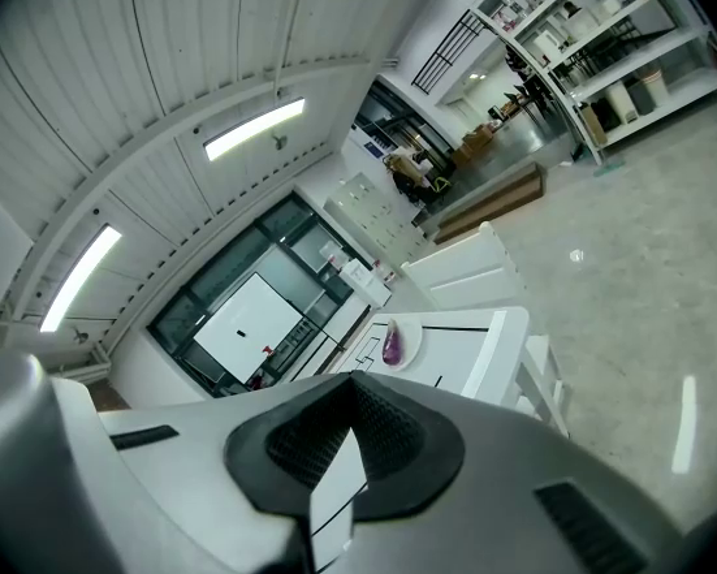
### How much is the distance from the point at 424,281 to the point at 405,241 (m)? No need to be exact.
2.76

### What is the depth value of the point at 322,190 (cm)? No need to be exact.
336

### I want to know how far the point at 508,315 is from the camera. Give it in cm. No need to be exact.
30

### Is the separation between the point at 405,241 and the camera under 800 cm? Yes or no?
yes

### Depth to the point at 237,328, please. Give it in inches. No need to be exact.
87

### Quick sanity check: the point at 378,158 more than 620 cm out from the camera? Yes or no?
no

